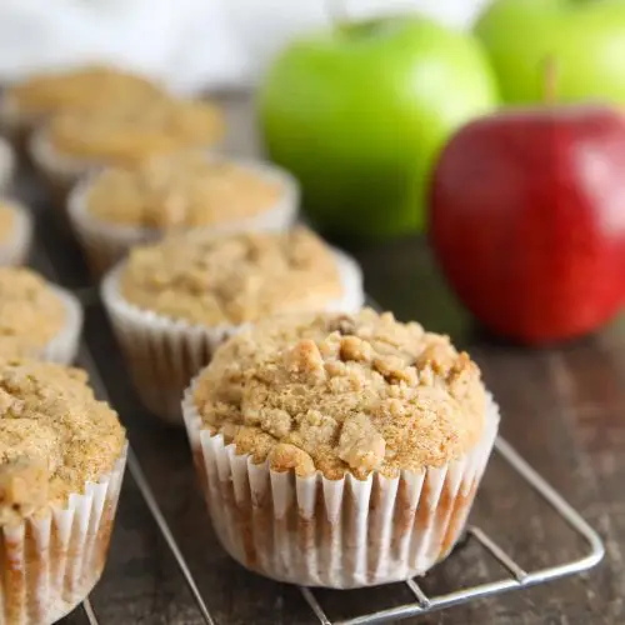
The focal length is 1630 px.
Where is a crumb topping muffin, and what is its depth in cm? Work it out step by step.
Location: (344, 396)
Edges: (196, 386), (484, 404)
Apparent size = √((484 - 196)² + (404 - 386)²) = 289 px
Actual size ≈ 6.4 cm
Depth = focal length · actual size / apparent size = 1630 · 6.4 / 289 = 36.1 cm
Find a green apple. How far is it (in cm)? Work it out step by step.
Location: (371, 118)
Edges: (304, 208), (451, 30)
Apparent size = √((451 - 304)² + (208 - 30)²) = 231 px
Actual size ≈ 7.9 cm
Depth = focal length · actual size / apparent size = 1630 · 7.9 / 231 = 55.7 cm
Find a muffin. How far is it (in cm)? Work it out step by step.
Location: (340, 446)
Edges: (190, 441), (490, 449)
Apparent size = √((490 - 190)² + (449 - 441)²) = 300 px
Actual size ≈ 6.7 cm
Depth = focal length · actual size / apparent size = 1630 · 6.7 / 300 = 36.4 cm
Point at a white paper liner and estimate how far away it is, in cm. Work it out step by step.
Location: (335, 514)
Edges: (208, 506), (465, 521)
Apparent size = √((465 - 208)² + (521 - 506)²) = 257 px
Actual size ≈ 5.7 cm
Depth = focal length · actual size / apparent size = 1630 · 5.7 / 257 = 36.2 cm
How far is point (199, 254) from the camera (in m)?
0.450
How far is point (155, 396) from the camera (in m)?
0.444
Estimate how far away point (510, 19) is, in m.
0.600
